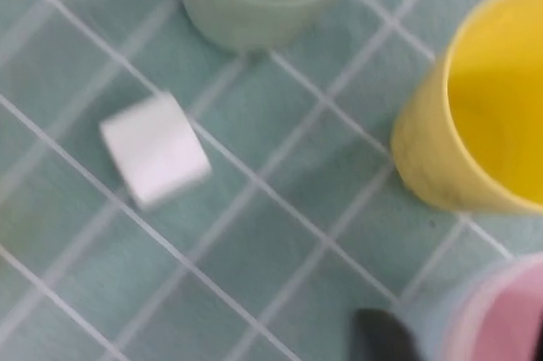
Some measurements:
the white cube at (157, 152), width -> 1.4 inches
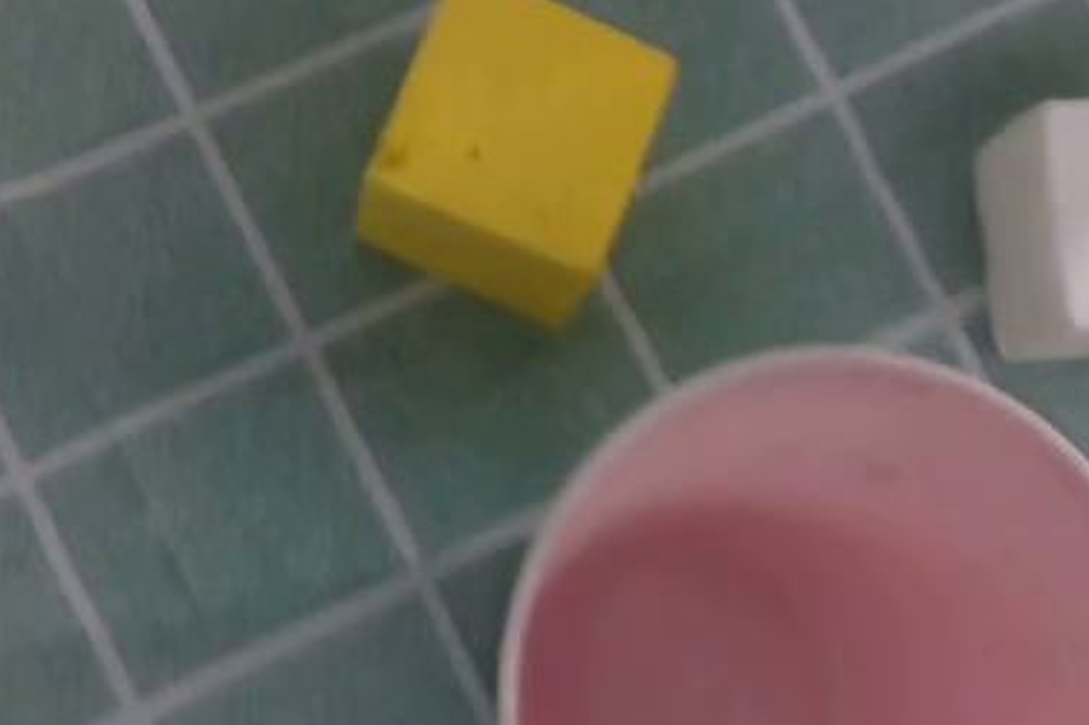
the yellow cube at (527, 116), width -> 1.5 inches
